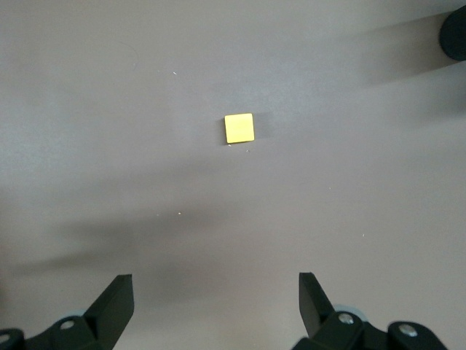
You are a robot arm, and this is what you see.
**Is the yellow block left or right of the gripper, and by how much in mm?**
21mm right to line up with the yellow block.

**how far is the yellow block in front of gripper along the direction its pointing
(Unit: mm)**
It's 361mm.

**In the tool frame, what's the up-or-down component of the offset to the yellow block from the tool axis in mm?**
Approximately 112mm up.

